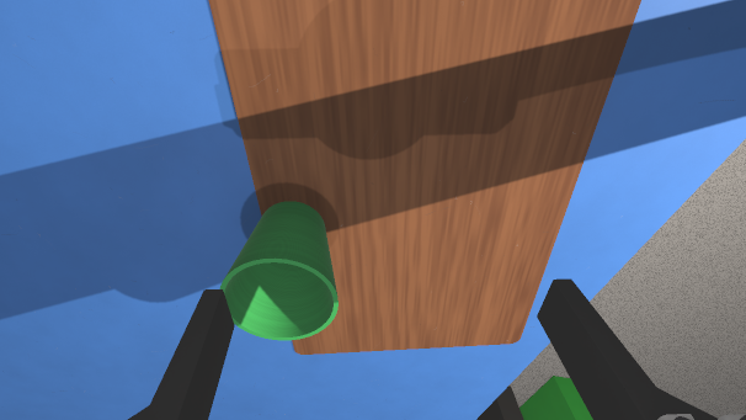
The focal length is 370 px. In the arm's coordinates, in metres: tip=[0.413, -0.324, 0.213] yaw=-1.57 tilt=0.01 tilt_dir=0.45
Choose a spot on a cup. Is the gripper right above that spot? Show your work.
Cup: at (283, 287)
Going straight down, the gripper lands at: (365, 134)
Offset right in the picture ≈ -0.062 m
Offset up in the picture ≈ -0.101 m
Picture right, in the arm's axes = (cos(yaw), sin(yaw)) = (cos(-1.57), sin(-1.57)) = (0.001, -1.000)
Picture up, in the arm's axes = (-sin(yaw), cos(yaw)) = (1.000, 0.001)
Move = offset right * picture right + offset up * picture up = -0.062 * (0.001, -1.000) + (-0.101) * (1.000, 0.001) = (-0.101, 0.062) m
New position = tip + move = (0.413, -0.324) + (-0.101, 0.062) = (0.312, -0.262) m
Distance to move = sqrt((-0.101)^2 + 0.062^2) = 0.119 m
Lined up (within 0.02 m)? 0.119 >= 0.02, so no
